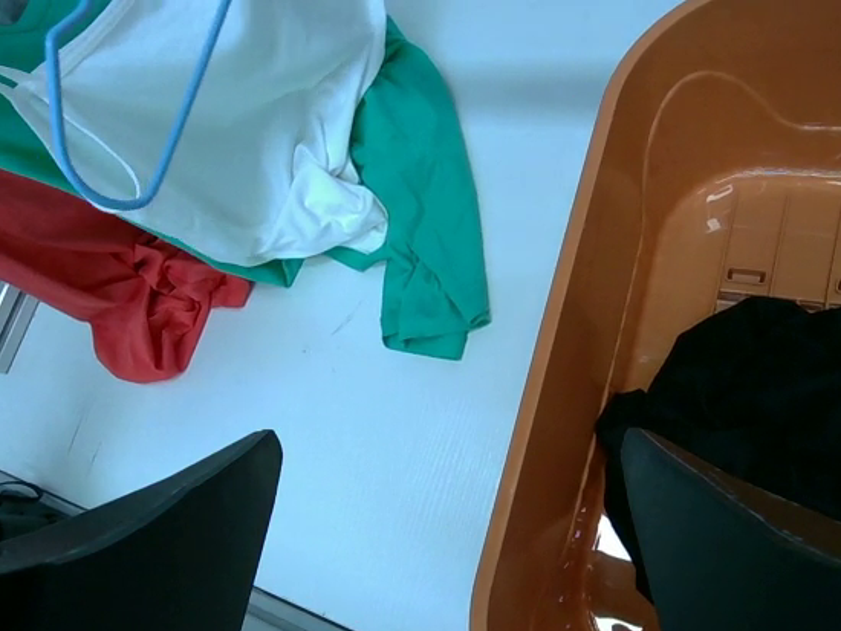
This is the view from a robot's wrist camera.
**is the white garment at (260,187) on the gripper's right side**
Nope.

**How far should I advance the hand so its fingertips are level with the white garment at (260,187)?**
342mm or so.

